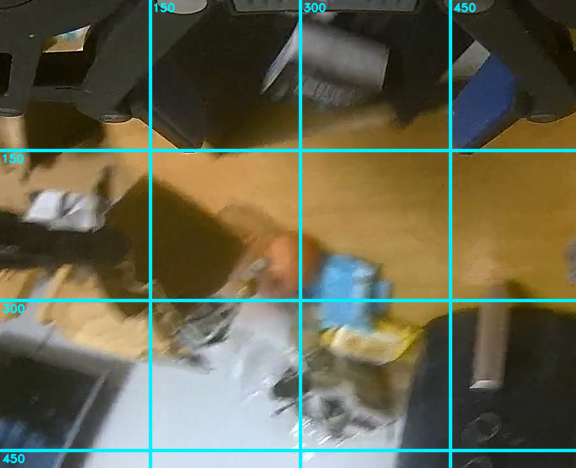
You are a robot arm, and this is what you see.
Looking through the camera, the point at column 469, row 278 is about 22.5 inches away.
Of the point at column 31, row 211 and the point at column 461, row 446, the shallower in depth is the point at column 461, row 446.
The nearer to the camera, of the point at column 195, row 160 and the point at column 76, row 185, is the point at column 195, row 160.
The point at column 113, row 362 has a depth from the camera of 54.7 inches.
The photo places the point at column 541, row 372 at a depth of 19.3 inches.
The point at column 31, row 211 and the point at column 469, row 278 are 32.3 inches apart.
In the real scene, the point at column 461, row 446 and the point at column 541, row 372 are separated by 5.1 inches, point to point.
